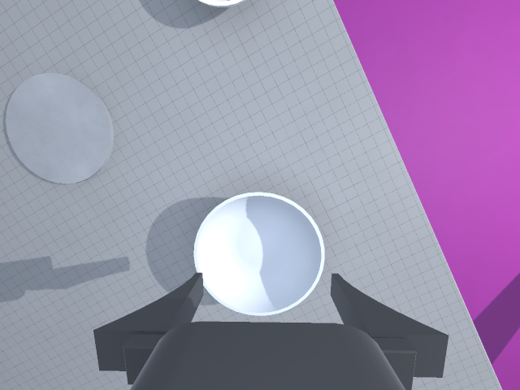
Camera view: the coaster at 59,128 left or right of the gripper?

Left.

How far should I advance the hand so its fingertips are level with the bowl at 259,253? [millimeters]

92 mm.

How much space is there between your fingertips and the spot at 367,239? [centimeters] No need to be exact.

14 cm.

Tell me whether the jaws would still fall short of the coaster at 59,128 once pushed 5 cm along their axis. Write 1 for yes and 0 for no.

1

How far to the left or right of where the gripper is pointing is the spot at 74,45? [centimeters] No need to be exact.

18 cm left.

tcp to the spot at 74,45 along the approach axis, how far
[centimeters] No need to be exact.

10 cm.

